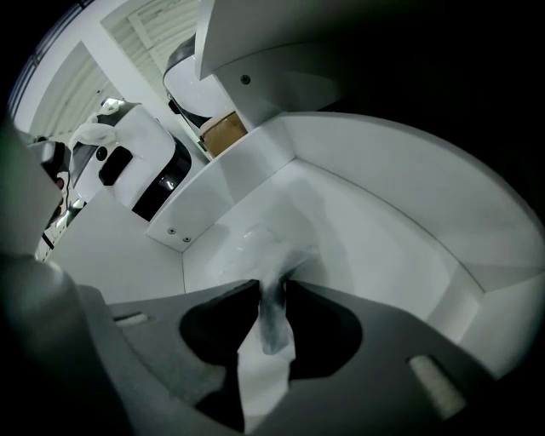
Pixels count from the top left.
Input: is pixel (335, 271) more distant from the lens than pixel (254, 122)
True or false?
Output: false
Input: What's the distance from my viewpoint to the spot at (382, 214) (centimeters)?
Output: approximately 11.3cm
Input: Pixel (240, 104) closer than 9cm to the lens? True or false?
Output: false
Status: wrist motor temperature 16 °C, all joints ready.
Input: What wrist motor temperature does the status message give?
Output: The wrist motor temperature is 16 °C.
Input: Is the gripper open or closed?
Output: The gripper is nearly closed, with its fingers pinched around something.
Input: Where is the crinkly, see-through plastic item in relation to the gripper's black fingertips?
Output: It is between the two black fingertips.
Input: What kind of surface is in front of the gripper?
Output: It is a smooth white surface with raised white walls around it, like a tray or bin.
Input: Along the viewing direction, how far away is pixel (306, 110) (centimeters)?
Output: approximately 20.3cm
